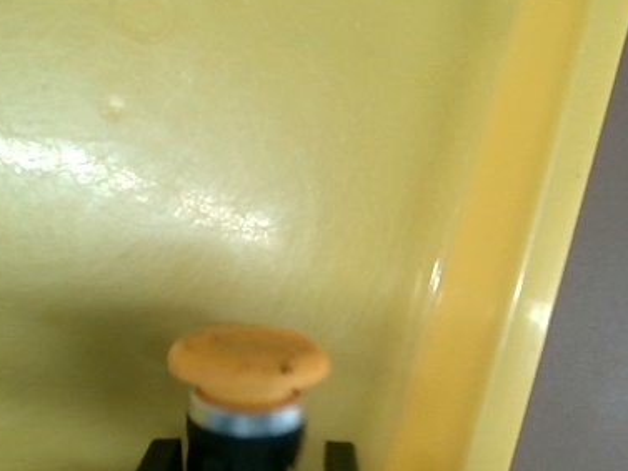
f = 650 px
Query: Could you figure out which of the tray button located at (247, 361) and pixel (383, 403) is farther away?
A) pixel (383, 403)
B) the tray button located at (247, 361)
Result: A) pixel (383, 403)
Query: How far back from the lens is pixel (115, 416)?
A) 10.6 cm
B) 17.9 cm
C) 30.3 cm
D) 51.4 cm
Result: B) 17.9 cm
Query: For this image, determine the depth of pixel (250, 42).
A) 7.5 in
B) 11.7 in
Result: A) 7.5 in
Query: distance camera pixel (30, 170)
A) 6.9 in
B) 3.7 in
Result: A) 6.9 in
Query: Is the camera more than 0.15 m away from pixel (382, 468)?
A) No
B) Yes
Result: B) Yes
